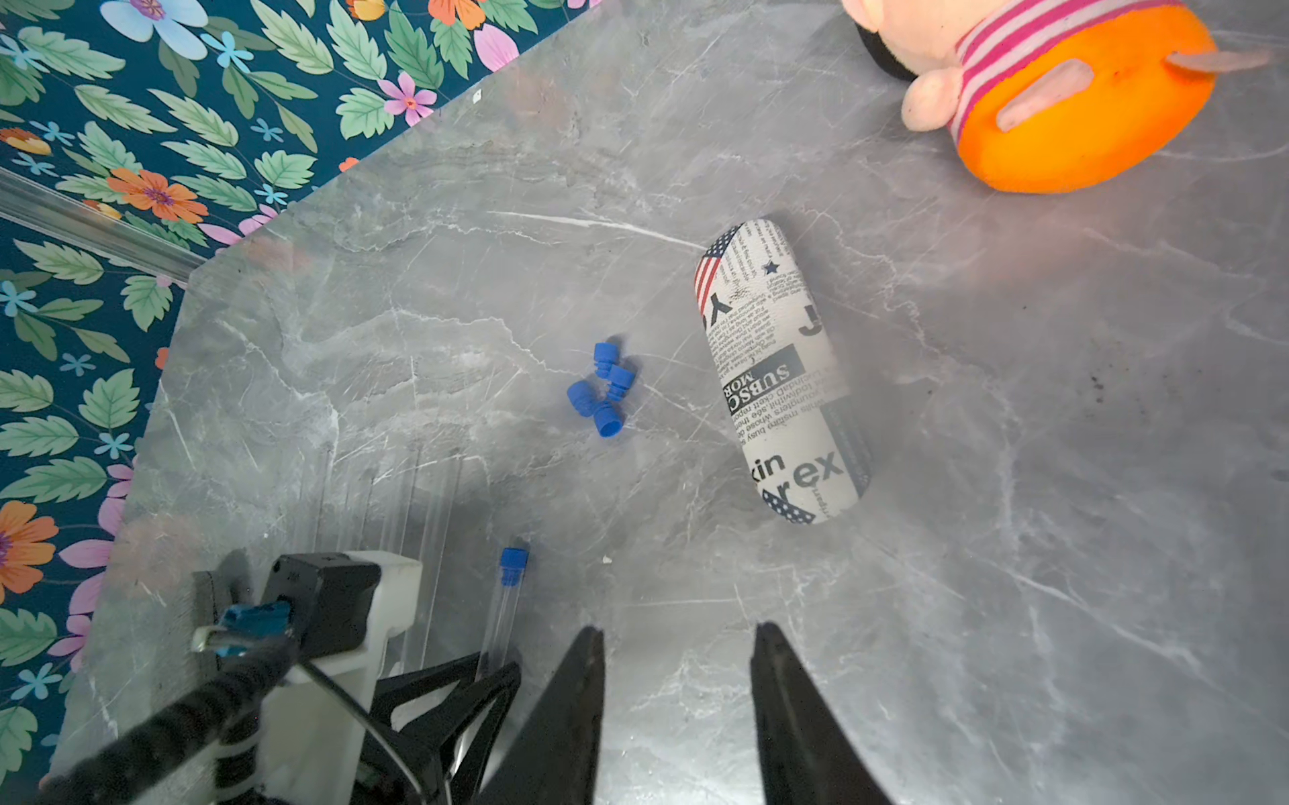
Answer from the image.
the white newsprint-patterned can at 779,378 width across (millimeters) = 57
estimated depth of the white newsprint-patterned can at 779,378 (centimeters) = 21.5
